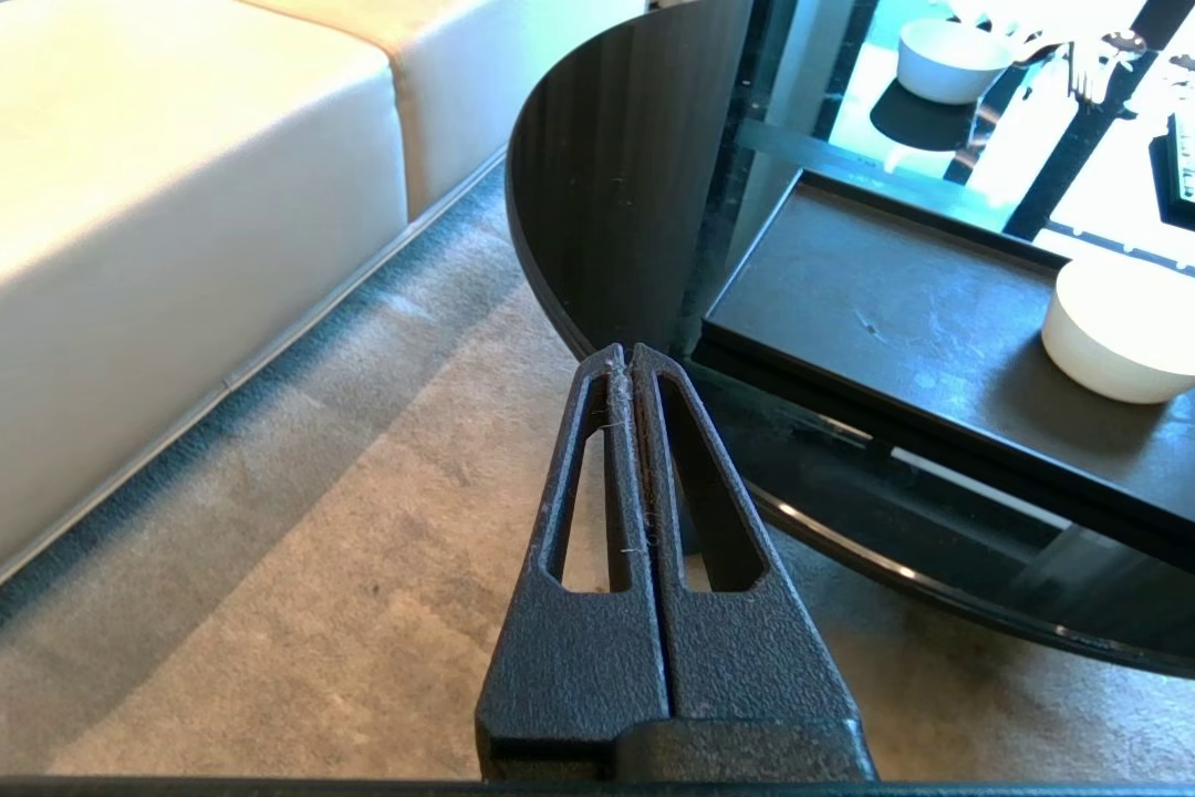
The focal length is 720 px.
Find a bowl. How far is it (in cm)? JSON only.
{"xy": [956, 57], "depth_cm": 83.3}
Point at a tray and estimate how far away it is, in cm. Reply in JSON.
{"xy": [877, 311], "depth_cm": 54.6}
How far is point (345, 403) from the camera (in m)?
1.071
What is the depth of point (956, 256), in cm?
59.8
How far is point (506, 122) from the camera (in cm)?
121.4
